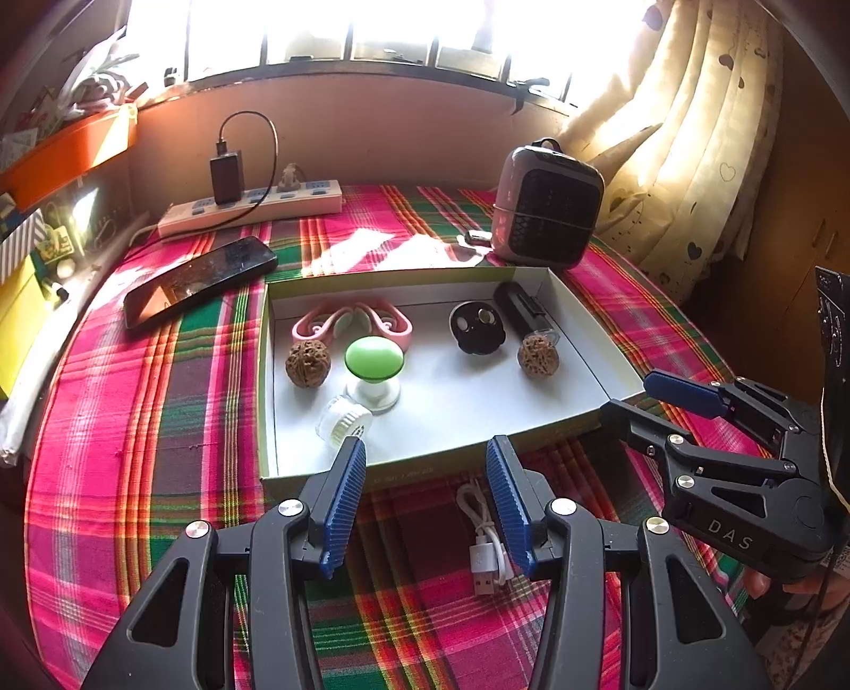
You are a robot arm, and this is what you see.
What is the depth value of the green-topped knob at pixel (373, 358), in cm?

Estimated at 17.8 centimetres.

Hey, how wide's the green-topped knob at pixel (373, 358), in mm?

Maybe 33 millimetres.

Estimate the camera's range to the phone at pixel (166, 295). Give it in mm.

That's 220 millimetres.

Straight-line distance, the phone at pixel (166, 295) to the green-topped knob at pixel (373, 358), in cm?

Approximately 21.3 centimetres.

